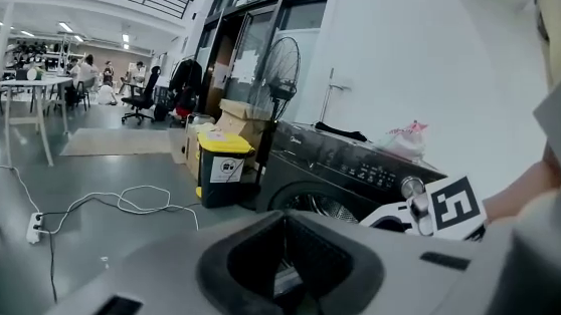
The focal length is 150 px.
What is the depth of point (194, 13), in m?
3.05
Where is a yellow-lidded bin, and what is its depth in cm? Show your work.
Pixel: (223, 170)
Edges: (199, 169), (241, 169)
Size in pixels = 241 - 199 = 42 px
True size ~ 30.8 cm
Distance = focal length * true size / size in pixels = 150 * 30.8 / 42 = 110.0 cm
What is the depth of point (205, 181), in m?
1.01
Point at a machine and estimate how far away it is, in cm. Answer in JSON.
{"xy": [353, 174], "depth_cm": 41.2}
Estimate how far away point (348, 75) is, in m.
1.11
